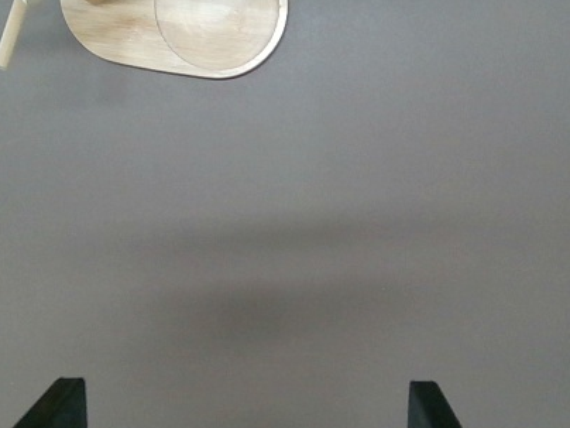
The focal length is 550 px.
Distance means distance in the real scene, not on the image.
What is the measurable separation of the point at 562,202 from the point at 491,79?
14.7 cm

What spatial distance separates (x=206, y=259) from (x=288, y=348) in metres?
0.129

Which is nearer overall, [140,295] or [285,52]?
[285,52]

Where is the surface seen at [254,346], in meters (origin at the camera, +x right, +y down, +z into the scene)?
(-0.032, 0.140, 0.589)

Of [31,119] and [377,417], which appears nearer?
[31,119]

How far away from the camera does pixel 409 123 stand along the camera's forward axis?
1.786 ft

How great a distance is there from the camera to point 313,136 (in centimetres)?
54.7

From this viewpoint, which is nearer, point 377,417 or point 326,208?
point 326,208

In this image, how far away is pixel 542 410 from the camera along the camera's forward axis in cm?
60.1

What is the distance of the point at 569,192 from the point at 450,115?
148 millimetres

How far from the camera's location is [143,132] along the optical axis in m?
0.547

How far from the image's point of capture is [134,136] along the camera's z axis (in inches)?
21.58

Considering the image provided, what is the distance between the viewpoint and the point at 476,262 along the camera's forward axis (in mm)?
571

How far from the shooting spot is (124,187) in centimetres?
55.8

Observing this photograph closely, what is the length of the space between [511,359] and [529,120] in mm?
253

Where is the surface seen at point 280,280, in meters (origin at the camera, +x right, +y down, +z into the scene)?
(-0.005, 0.068, 0.575)

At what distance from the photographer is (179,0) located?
1.697 ft

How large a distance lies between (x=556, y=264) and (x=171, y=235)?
1.317 ft

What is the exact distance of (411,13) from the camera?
1.719ft

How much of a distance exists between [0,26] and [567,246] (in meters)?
0.616

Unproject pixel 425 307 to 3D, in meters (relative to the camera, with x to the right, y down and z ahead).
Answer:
(0.147, 0.097, 0.580)
